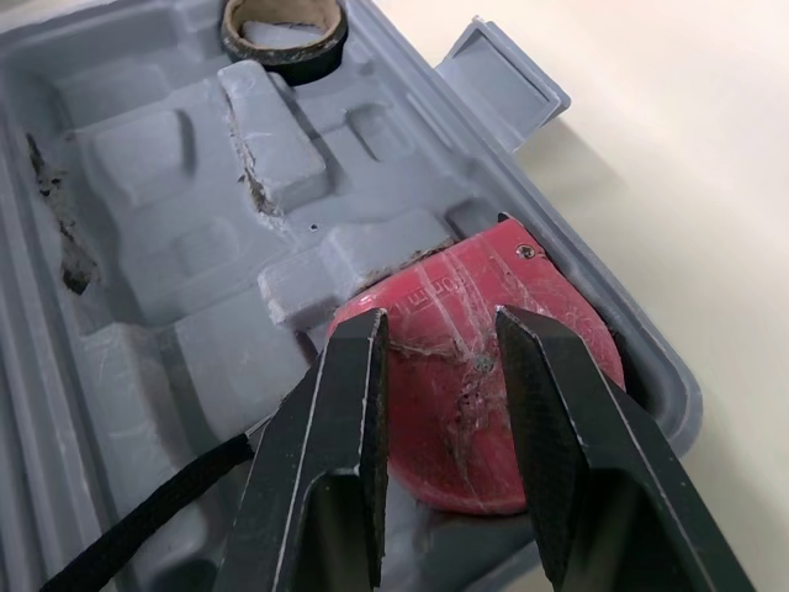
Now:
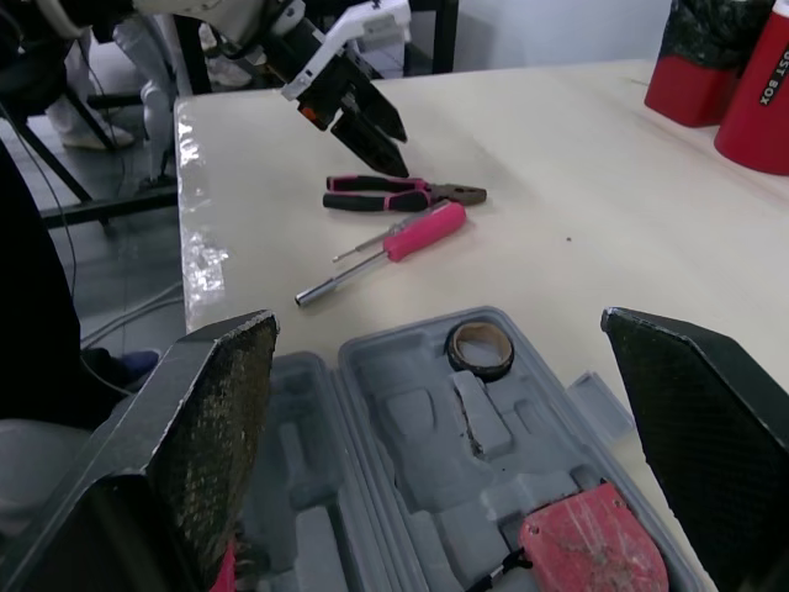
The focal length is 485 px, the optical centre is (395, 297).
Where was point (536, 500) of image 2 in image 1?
[363, 270]
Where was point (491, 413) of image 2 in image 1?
[289, 128]
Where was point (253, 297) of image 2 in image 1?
out of view
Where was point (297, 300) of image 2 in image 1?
out of view
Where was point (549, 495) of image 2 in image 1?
[389, 257]
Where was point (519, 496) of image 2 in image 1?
[332, 269]
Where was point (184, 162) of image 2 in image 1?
out of view
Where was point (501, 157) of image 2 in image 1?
out of view
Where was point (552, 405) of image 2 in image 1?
[414, 100]
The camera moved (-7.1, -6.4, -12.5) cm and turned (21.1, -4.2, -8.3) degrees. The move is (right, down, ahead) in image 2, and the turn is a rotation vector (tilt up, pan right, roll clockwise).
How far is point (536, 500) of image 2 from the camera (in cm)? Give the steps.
Match in image 1: (363, 270)
Lens distortion: small
With the camera's turn undone = (363, 270) rotated by (-21.1, 4.2, 8.3) degrees = (389, 451)
Shift in x = 389 - 536 = -147 px
Pixels from centre = 389 - 395 = -6 px
Depth = (focal length · move right - pixels from centre · move ahead) / shift = (485 · (-7.1) - (-6) · (-12.5)) / (-147) = (-3443.5 - 75) / (-147) = -3518.5 / (-147) = 23.9 cm
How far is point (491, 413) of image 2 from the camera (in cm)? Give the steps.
Match in image 1: (289, 128)
Lens distortion: small
With the camera's turn undone = (289, 128) rotated by (-21.1, 4.2, 8.3) degrees = (342, 303)
Shift in x = 342 - 491 = -149 px
Pixels from centre = 342 - 395 = -53 px
Depth = (focal length · move right - pixels from centre · move ahead) / shift = (485 · (-7.1) - (-53) · (-12.5)) / (-149) = (-3443.5 - 662.5) / (-149) = -4106 / (-149) = 27.6 cm
